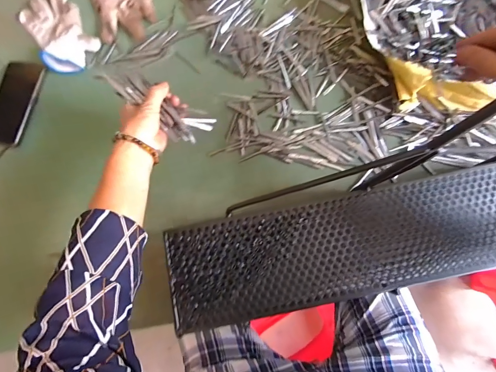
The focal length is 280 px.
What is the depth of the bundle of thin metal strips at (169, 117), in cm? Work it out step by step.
Edge pixels: (103, 72), (207, 131)
Actual span ≈ 17.5 cm
Span in the image = √((207 - 103)² + (131 - 72)²) = 120 px
Depth = focal length · actual span / span in the image = 280 · 17.5 / 120 = 40.8 cm
